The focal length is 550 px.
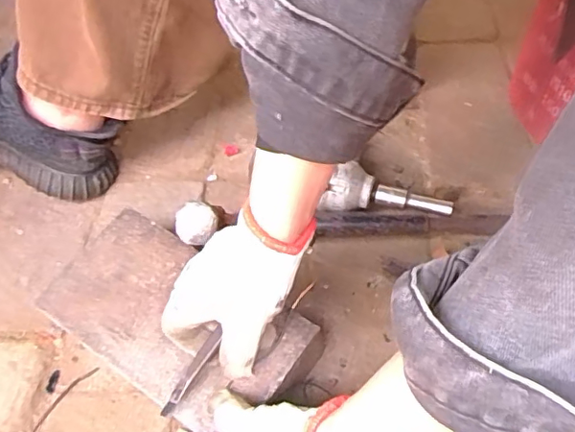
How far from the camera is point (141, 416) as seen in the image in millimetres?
477

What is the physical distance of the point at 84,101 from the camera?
51.4cm

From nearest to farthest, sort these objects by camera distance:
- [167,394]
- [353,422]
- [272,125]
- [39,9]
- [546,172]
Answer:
[546,172], [353,422], [272,125], [167,394], [39,9]

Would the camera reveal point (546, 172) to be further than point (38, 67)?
No

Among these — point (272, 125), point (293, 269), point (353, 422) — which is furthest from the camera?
point (293, 269)

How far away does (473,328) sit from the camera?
0.727 ft

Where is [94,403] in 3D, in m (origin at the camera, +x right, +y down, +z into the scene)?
(-0.166, 0.162, 0.485)

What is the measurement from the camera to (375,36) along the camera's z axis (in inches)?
11.96

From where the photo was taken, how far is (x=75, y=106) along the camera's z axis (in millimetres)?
516

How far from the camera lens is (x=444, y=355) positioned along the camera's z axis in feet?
0.727

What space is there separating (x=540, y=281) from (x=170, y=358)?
0.329 meters

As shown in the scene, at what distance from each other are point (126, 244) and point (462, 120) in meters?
0.401

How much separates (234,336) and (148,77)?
263 millimetres

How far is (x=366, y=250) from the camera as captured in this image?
21.35 inches

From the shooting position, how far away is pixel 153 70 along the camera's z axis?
52.1 cm

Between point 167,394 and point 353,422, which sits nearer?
point 353,422

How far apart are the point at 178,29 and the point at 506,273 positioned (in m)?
0.400

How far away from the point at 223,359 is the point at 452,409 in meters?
0.219

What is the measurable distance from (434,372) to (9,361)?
42.6cm

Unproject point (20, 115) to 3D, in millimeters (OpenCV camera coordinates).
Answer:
(-251, -95, 533)

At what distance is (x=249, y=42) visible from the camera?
31.4cm

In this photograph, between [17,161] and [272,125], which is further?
[17,161]

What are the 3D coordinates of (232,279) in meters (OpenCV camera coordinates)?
(-0.039, 0.045, 0.393)
